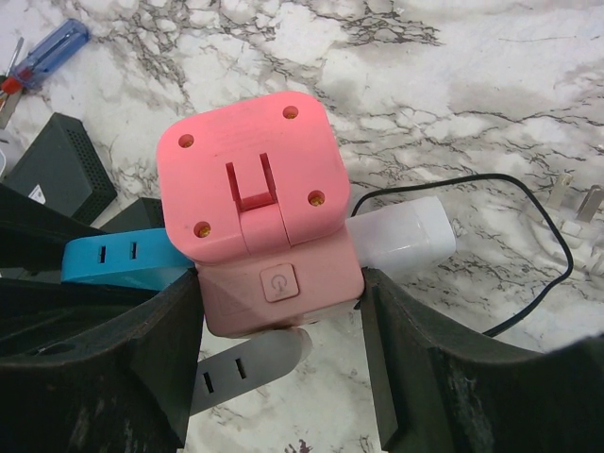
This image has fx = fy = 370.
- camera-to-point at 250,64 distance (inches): 11
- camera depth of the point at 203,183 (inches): 5
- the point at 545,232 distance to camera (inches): 8
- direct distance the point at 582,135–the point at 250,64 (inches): 9
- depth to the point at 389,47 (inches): 10
